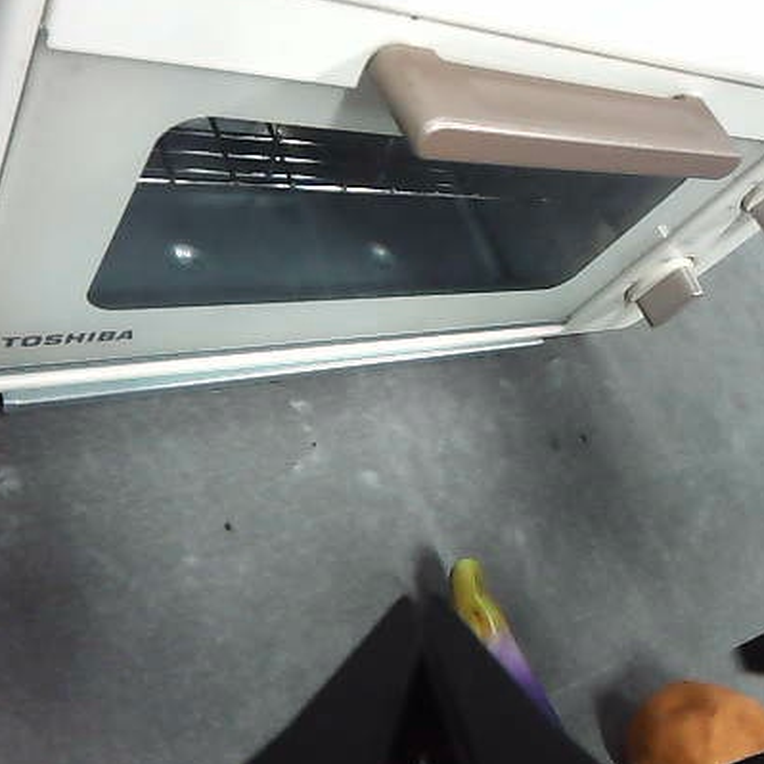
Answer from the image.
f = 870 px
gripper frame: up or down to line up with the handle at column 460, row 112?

up

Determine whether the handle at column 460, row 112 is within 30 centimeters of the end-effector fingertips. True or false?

true

